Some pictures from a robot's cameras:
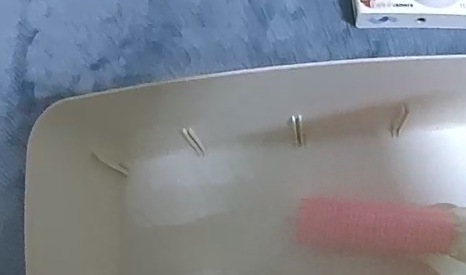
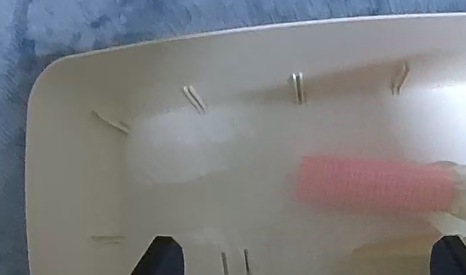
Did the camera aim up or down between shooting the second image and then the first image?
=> Up
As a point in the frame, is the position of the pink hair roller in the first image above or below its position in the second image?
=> Below
